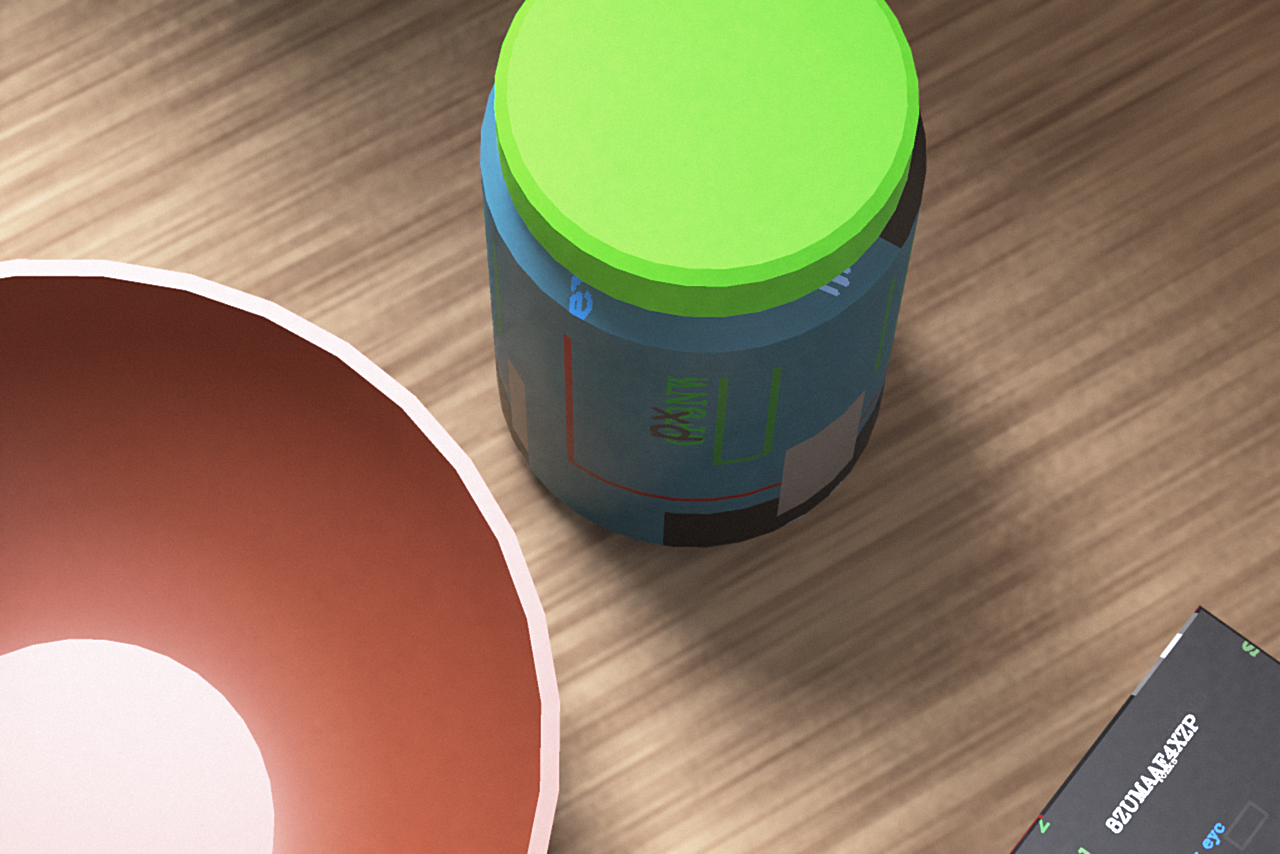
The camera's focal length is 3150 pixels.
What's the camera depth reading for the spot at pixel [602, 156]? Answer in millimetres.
486
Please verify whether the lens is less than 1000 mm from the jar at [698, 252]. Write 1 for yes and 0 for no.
1
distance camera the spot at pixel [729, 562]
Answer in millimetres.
580
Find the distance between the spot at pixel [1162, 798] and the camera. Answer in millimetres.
524
